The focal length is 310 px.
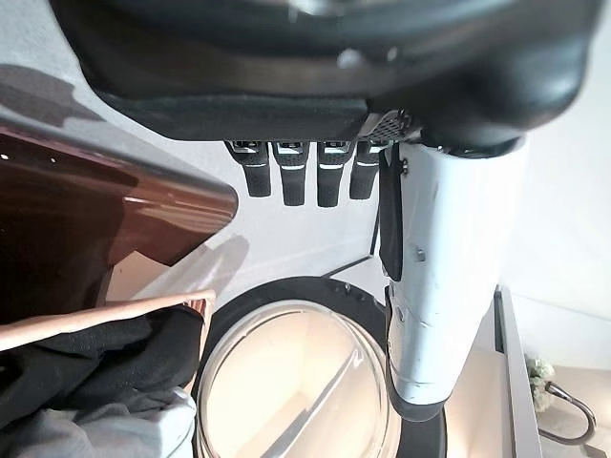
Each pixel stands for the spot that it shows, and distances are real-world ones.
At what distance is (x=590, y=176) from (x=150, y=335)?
1.364 metres

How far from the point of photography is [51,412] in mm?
209

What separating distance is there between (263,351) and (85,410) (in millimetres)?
336

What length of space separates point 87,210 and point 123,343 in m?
0.121

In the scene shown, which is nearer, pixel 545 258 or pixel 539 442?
pixel 539 442

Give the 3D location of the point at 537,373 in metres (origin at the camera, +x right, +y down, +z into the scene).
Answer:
(0.869, 0.574, 1.172)

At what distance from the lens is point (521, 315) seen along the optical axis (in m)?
1.274

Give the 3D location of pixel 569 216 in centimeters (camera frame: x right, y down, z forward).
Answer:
(93.6, -3.4, 110.3)

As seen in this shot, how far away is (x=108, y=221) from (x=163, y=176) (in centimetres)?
6.7

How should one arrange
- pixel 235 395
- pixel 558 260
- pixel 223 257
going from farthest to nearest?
pixel 558 260 → pixel 223 257 → pixel 235 395

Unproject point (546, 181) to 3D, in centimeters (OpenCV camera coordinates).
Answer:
(85.1, -15.8, 110.2)

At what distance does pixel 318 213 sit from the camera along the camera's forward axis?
1173 mm

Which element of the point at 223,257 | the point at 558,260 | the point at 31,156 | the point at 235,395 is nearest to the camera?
the point at 31,156

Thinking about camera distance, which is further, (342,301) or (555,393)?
(555,393)

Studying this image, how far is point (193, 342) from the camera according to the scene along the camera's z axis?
0.291m

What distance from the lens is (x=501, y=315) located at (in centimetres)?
105.9

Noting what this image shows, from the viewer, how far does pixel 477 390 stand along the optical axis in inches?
30.02

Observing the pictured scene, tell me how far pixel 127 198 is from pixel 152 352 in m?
0.139

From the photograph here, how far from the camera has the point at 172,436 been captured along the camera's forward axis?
0.866 feet

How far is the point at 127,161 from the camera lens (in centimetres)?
26.9

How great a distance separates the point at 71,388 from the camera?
21.6 cm

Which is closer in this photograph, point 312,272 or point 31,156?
point 31,156

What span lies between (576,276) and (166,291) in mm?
1420
